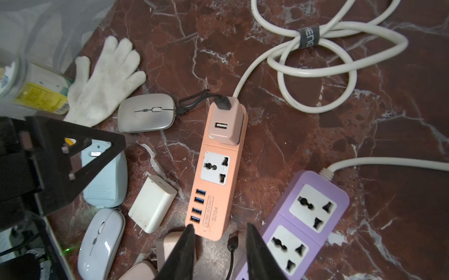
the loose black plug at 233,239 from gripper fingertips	12 cm
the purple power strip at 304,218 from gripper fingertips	11 cm
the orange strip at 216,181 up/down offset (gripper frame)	down 4 cm
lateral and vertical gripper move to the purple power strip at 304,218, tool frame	right 9 cm, then down 5 cm
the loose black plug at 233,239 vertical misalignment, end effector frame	down 10 cm
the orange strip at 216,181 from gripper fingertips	10 cm
